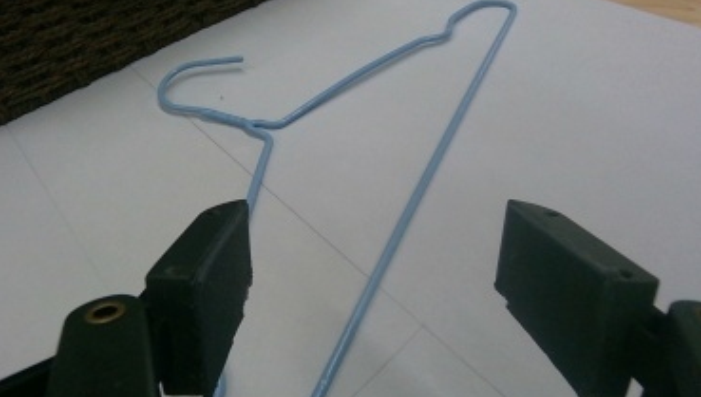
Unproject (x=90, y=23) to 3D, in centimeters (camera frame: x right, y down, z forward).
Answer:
(-17.9, -12.0, 27.9)

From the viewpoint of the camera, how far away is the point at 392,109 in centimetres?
26.1

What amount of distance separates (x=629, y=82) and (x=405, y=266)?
0.20 metres

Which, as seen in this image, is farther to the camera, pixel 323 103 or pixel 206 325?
pixel 323 103

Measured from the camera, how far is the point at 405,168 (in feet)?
0.75

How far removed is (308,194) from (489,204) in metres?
0.09

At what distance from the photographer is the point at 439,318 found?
17.4cm

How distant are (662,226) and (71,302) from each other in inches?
10.96

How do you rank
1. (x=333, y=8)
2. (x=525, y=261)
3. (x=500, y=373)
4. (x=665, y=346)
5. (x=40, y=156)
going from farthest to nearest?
(x=333, y=8), (x=40, y=156), (x=500, y=373), (x=525, y=261), (x=665, y=346)

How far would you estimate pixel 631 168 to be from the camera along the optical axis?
0.22m

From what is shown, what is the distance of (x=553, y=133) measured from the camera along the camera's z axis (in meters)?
0.24

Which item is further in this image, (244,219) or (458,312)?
(458,312)

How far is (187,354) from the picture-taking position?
0.226 ft

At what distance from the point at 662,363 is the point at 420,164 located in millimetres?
171

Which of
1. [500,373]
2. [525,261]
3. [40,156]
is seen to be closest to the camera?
[525,261]

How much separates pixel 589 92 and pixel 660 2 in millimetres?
177

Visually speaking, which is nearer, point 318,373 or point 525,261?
point 525,261

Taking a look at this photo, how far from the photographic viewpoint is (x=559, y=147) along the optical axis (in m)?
0.23

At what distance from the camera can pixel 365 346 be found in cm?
16.8

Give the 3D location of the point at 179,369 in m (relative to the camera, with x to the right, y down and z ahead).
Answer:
(-0.030, 0.030, 0.070)

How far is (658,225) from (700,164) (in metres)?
0.05

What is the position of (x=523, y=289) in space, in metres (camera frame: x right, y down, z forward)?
(0.039, 0.021, 0.094)

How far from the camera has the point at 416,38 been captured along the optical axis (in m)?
0.30
